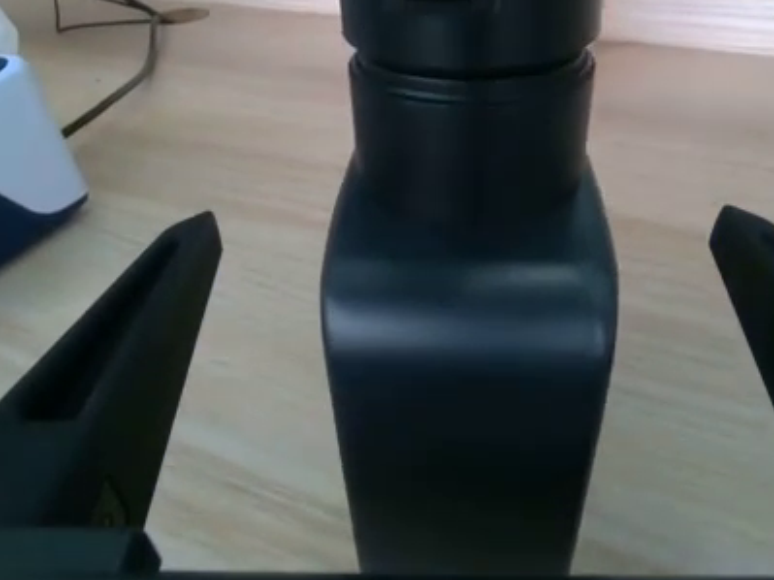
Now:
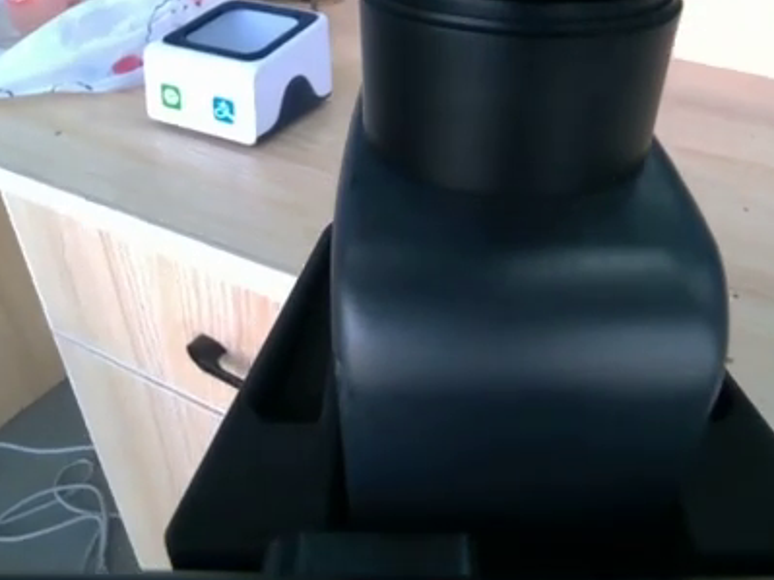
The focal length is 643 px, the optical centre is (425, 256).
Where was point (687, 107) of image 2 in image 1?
[743, 149]
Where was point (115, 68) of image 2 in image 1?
out of view
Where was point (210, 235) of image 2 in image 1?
out of view
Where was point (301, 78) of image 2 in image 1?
out of view
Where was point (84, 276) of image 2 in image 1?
out of view
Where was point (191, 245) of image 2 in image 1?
out of view
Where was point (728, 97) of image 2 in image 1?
out of view
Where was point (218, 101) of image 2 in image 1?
out of view
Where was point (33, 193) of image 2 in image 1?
out of view
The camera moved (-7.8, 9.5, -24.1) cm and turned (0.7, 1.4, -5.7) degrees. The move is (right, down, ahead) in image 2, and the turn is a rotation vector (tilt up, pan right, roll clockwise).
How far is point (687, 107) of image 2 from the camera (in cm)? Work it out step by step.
Same point in image 1: (743, 149)
Lens distortion: small
With the camera's turn undone = (743, 149) rotated by (-0.7, -1.4, 5.7) degrees = (732, 189)
Disparity in y = 189 - 107 = 82 px
Pixels from centre = 189 - 256 = -67 px
Depth = (focal length · move down - pixels from centre · move ahead) / disparity = (643 · 9.5 - (-67) · (-24.1)) / 82 = (6108.5 - 1614.7) / 82 = 4493.8 / 82 = 54.8 cm
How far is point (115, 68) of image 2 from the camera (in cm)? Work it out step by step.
Same point in image 1: out of view, so can't triangulate
Estimated depth ≈ 51.0 cm
